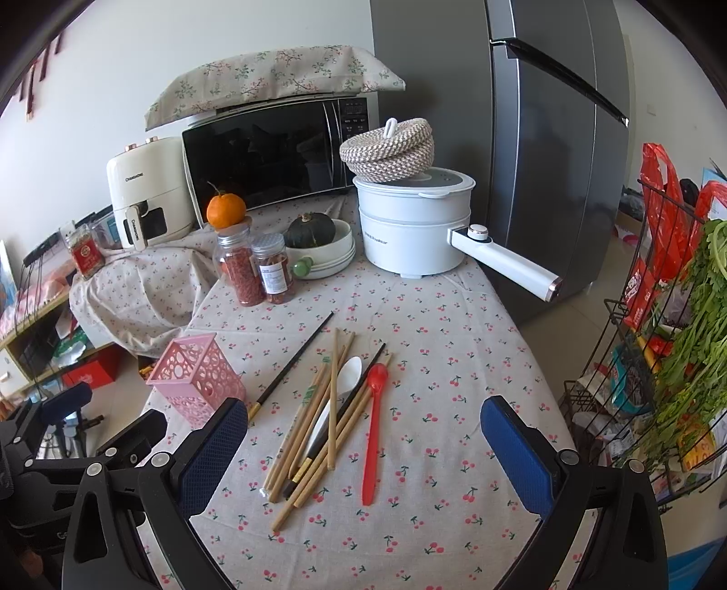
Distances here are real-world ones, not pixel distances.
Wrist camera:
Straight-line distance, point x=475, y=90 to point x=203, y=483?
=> That's roughly 72.1cm.
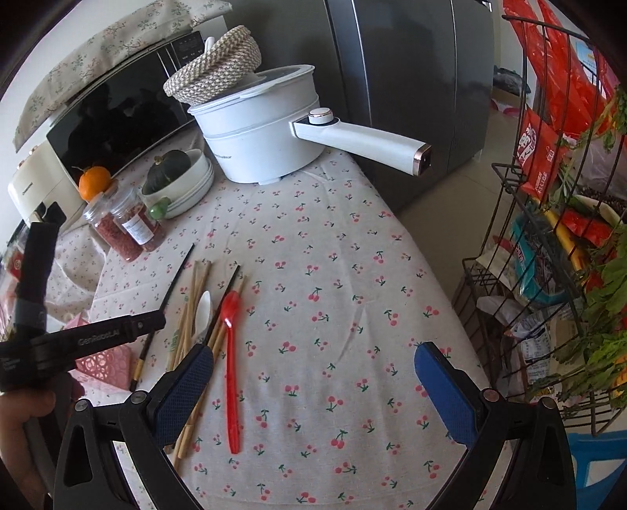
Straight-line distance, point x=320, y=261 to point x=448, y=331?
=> That's roughly 16.5cm.
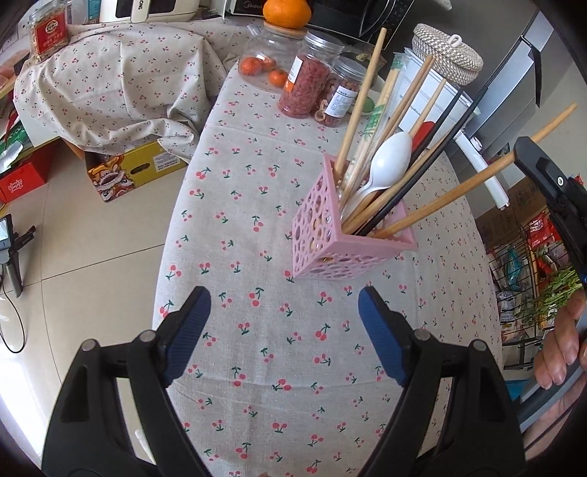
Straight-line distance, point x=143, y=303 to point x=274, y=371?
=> That's roughly 40.4cm.
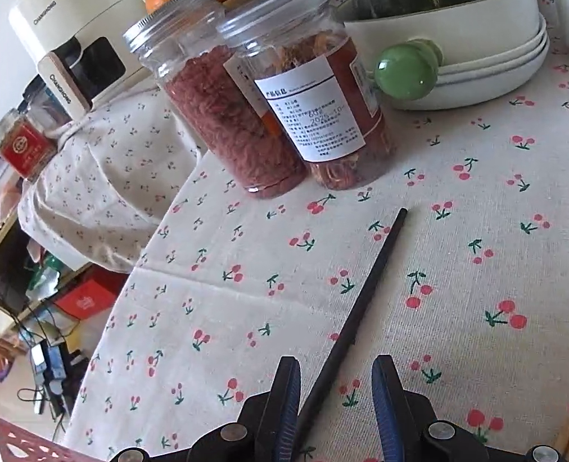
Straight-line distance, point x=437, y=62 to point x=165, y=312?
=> That's roughly 22.0cm.
